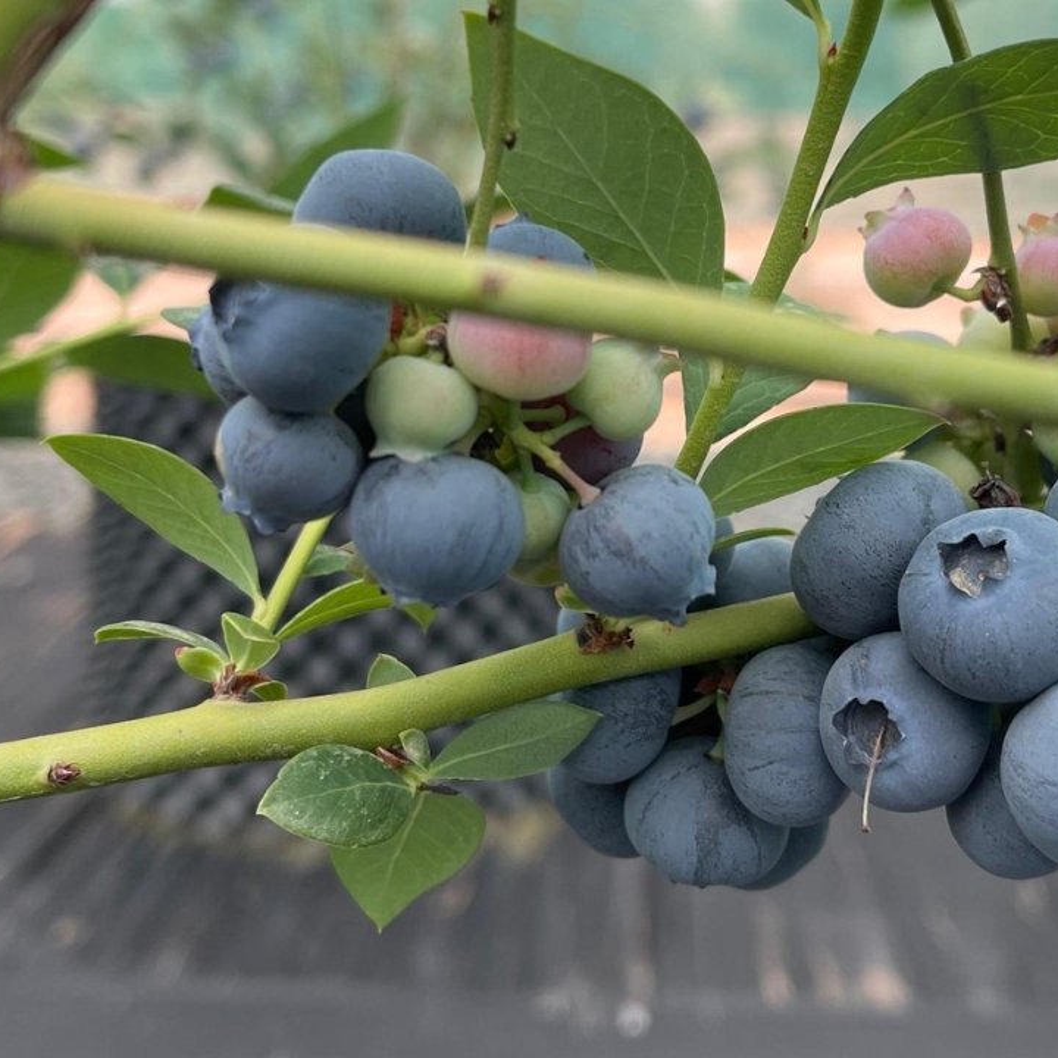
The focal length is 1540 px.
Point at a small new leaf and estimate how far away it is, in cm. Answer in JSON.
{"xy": [807, 450], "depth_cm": 13.7}
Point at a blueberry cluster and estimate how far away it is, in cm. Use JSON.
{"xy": [947, 689], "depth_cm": 13.4}
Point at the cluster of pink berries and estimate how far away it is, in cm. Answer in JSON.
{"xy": [1055, 288], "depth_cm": 14.8}
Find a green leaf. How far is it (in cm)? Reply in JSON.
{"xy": [1017, 112], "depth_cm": 13.8}
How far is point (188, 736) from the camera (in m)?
0.132
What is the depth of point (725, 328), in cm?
8.1
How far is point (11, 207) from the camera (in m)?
0.086
